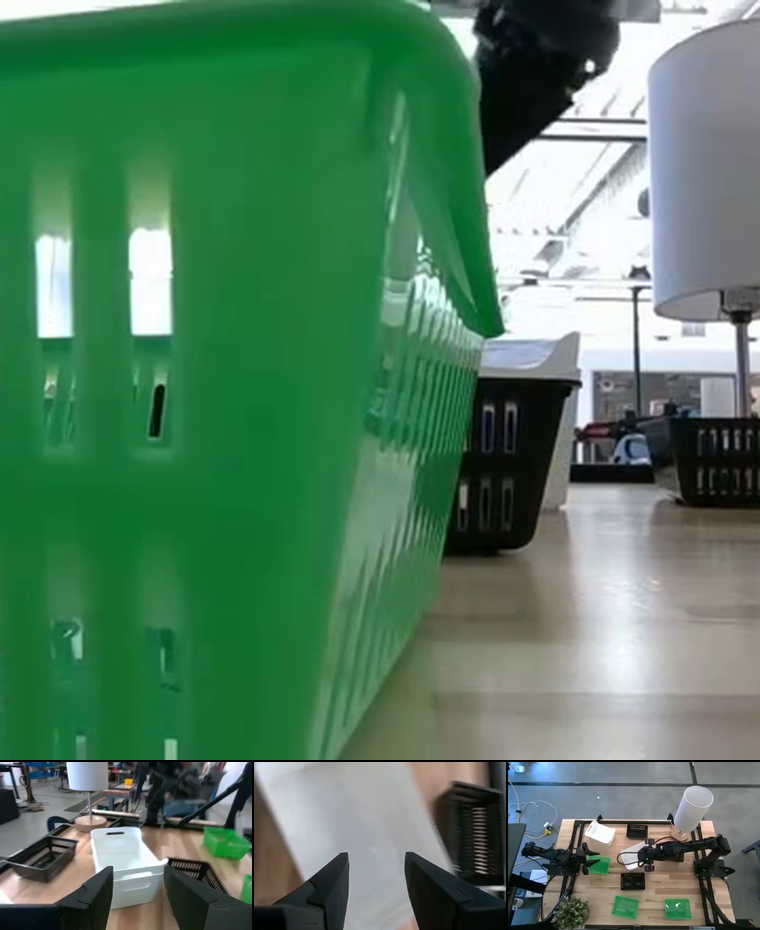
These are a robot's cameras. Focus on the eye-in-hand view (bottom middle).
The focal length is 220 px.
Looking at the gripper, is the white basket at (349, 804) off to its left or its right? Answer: From what I can see, left.
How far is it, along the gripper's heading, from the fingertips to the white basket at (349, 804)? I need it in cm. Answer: About 20.1 centimetres, forward only.
